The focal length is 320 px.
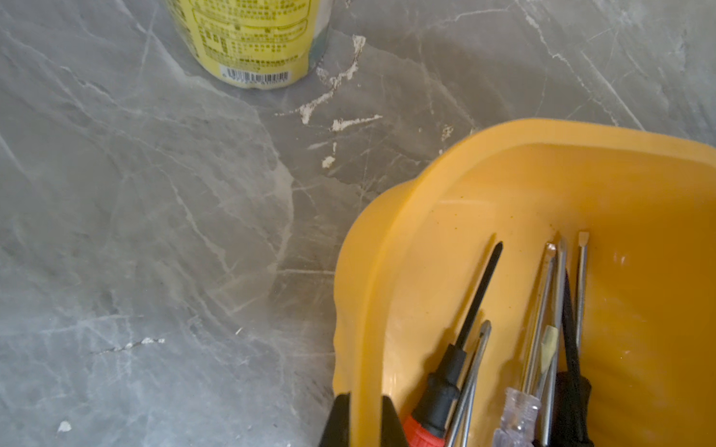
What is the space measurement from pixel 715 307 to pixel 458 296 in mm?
111

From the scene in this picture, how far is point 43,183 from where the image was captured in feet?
0.442

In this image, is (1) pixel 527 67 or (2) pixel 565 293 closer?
(2) pixel 565 293

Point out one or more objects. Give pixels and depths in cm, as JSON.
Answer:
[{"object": "yellow-labelled jar", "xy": [243, 16], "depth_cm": 11.4}]

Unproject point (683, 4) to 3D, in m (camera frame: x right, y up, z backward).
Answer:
(0.262, 0.165, -0.264)

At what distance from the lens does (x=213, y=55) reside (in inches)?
5.48

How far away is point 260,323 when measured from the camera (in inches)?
5.94

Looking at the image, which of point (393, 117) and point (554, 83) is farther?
point (554, 83)

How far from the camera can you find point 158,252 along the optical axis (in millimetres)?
143

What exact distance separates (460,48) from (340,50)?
7.6 centimetres

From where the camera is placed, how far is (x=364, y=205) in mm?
171

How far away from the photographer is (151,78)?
15.0cm

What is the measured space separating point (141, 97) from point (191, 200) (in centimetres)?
4.9

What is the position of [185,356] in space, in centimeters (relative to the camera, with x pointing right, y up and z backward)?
(-7.6, -5.5, -14.1)

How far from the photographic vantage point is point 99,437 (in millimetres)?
130

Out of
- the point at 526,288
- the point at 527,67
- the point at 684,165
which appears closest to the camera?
the point at 684,165

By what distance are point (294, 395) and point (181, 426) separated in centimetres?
4.9

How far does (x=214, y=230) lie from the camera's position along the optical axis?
150 millimetres
